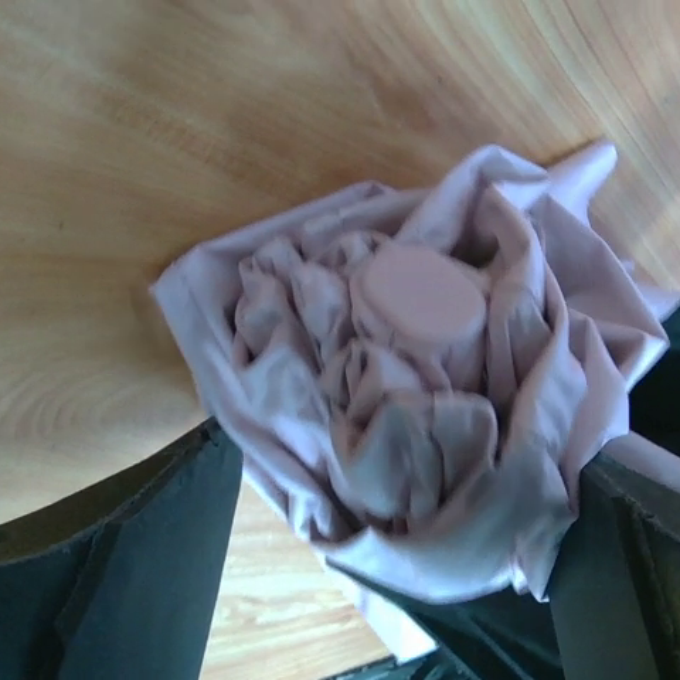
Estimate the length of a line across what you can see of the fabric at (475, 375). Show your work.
True size ~ 8.0 cm
Opposite edges: (359, 185), (568, 525)
Size in the image = sqrt((568 - 359)**2 + (525 - 185)**2) = 399 px
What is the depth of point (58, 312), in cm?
11.3
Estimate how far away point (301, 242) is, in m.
0.123
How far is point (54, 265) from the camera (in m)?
0.107
